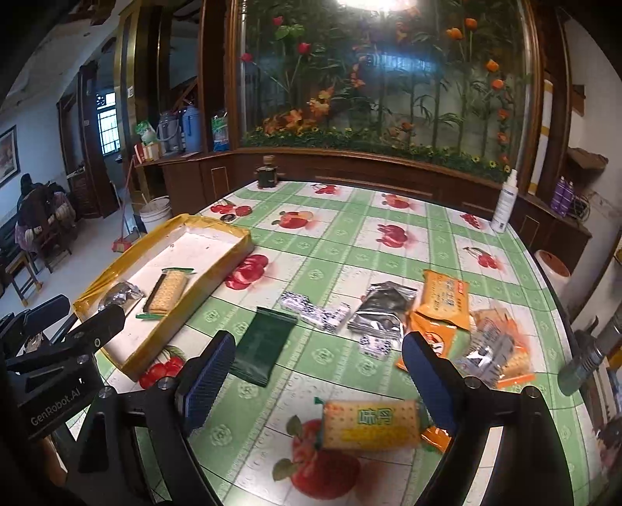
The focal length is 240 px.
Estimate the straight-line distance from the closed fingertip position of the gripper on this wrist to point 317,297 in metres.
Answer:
0.192

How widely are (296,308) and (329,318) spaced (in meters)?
0.046

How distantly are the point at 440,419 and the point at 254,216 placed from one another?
0.516 metres

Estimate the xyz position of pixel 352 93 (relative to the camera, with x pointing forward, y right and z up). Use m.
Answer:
(1.035, 0.191, 0.945)

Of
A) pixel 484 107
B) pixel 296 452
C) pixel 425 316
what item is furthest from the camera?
pixel 484 107

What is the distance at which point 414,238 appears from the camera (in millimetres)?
451

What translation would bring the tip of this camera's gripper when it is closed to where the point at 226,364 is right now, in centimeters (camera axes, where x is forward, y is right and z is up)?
(-3.4, -4.2, -0.6)

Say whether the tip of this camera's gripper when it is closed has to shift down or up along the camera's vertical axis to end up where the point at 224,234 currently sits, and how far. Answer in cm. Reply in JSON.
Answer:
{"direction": "up", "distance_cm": 9.9}

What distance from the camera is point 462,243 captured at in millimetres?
441

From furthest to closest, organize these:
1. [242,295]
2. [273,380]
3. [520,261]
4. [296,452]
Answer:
[520,261]
[242,295]
[273,380]
[296,452]

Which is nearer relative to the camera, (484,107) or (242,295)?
(242,295)

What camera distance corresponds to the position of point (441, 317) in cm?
27.3

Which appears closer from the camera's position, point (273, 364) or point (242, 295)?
point (273, 364)

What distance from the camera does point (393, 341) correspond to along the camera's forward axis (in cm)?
24.5

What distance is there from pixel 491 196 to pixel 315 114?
3.597ft

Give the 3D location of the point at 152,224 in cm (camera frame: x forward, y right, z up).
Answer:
(163.3, -137.8, 36.9)

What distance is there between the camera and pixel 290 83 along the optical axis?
1083 millimetres

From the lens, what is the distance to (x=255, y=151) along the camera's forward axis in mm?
1318

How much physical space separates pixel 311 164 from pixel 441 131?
77.7cm

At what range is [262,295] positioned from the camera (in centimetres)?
32.2

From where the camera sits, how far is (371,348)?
0.790 ft

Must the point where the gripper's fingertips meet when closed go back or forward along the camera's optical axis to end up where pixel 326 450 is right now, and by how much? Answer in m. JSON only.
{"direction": "forward", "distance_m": 0.038}

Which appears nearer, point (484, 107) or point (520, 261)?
point (520, 261)

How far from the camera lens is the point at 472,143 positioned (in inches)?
39.58

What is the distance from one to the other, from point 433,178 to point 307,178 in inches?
28.41

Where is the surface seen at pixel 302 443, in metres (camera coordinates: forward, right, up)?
(0.172, -0.014, -0.156)

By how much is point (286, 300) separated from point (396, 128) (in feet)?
4.063
